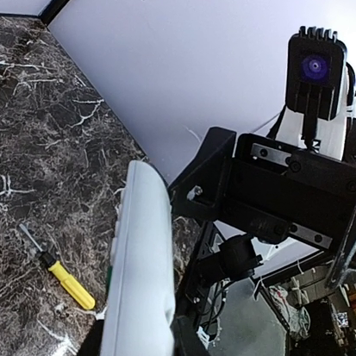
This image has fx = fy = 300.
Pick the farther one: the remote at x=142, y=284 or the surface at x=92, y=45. the surface at x=92, y=45
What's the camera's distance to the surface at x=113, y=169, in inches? 22.9 in
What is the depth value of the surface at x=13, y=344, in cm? 25.5 cm
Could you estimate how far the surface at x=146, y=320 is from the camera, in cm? 7.2 cm
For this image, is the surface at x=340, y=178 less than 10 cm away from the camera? no
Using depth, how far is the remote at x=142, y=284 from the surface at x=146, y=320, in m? 0.012 m
